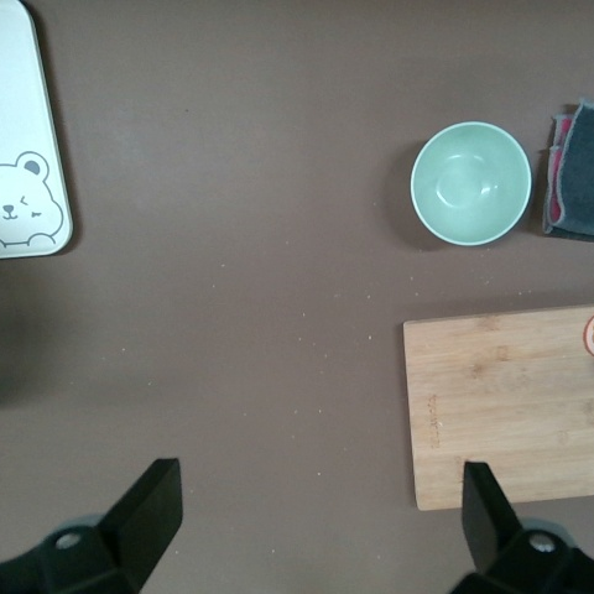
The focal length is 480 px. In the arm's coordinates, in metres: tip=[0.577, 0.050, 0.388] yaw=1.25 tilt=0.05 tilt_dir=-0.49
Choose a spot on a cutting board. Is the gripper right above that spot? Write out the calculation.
Cutting board: pixel (507, 389)
Where the gripper would land: (348, 296)
Gap right in the image: about 0.184 m
Gap up in the image: about -0.111 m
Image right, in the arm's axes = (cos(yaw), sin(yaw)) = (cos(1.25), sin(1.25)) = (0.315, 0.949)
Image up, in the arm's axes = (-sin(yaw), cos(yaw)) = (-0.949, 0.315)
Move = gap right * image right + gap up * image up = 0.184 * (0.315, 0.949) + (-0.111) * (-0.949, 0.315) = (0.163, 0.140) m
Goal = tip + move = (0.577, 0.050) + (0.163, 0.140) = (0.740, 0.190) m
Distance to move = sqrt(0.163^2 + 0.140^2) = 0.215 m
Lined up (within 0.02 m)? 0.215 >= 0.02, so no
